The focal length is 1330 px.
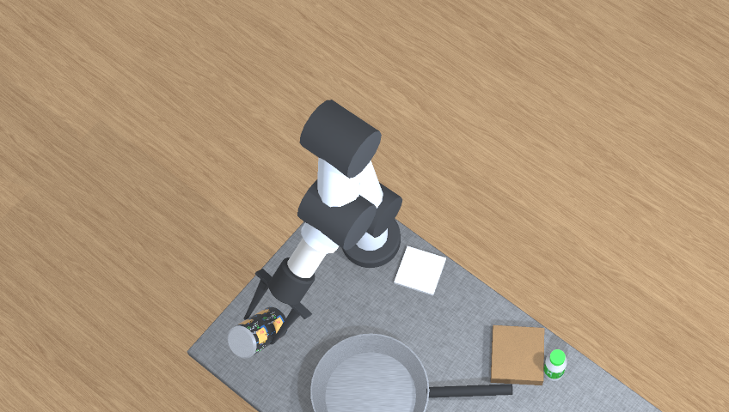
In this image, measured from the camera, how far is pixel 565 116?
3928 millimetres

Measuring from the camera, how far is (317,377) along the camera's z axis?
270.0 centimetres

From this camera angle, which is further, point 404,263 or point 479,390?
point 404,263

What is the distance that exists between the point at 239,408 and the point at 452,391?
109.0 cm

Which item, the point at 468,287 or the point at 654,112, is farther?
the point at 654,112

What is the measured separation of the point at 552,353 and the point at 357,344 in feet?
1.31

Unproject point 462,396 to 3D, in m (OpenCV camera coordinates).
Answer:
(0.197, 0.382, 2.658)

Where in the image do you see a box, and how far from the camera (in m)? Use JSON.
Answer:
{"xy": [517, 355], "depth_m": 2.704}

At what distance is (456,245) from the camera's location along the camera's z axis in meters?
3.77

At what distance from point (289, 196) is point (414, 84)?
52.2 centimetres

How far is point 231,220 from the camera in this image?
150.97 inches

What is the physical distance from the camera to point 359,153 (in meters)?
2.29

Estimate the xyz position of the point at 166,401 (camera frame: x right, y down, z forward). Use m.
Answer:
(-0.541, 0.534, 3.617)

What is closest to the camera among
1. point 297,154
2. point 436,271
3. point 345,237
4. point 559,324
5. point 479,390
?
point 345,237

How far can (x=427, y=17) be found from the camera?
13.423 ft

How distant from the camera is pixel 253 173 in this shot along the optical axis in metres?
3.89

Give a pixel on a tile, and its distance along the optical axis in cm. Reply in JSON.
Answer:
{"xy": [419, 270], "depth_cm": 281.7}

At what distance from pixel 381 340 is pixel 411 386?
0.370 ft

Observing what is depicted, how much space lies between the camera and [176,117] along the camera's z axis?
13.070ft
